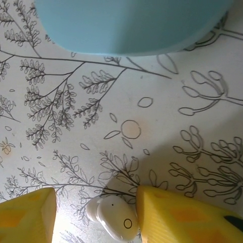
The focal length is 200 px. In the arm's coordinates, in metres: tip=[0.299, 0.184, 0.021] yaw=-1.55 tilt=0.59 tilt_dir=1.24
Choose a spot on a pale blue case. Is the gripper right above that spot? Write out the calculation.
Pale blue case: at (133, 25)
Where the gripper would land: (106, 186)
Offset right in the picture ≈ 0.022 m
Offset up in the picture ≈ 0.069 m
Picture right, in the arm's axes = (cos(yaw), sin(yaw)) = (cos(-1.55), sin(-1.55)) = (0.021, -1.000)
Picture up, in the arm's axes = (-sin(yaw), cos(yaw)) = (1.000, 0.021)
Move = offset right × picture right + offset up × picture up = 0.022 × (0.021, -1.000) + 0.069 × (1.000, 0.021) = (0.069, -0.021) m
Goal = tip + move = (0.299, 0.184) + (0.069, -0.021) = (0.368, 0.163) m
Length of the move = √(0.069² + (-0.021)²) = 0.072 m
Lined up (within 0.02 m)? 0.072 ≥ 0.02, so no
